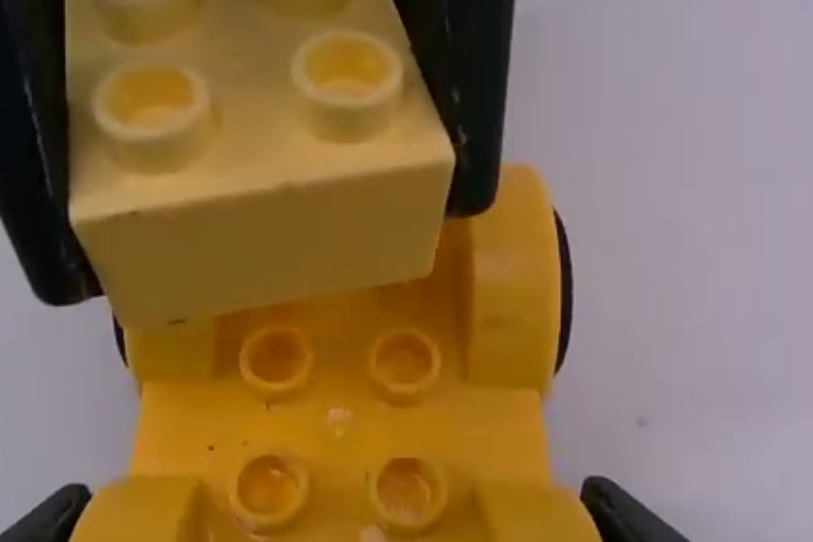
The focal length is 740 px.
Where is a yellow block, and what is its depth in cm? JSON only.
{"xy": [262, 159], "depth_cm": 6.1}
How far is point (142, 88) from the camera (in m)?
0.06
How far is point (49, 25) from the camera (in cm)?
6.2
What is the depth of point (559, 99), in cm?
15.0
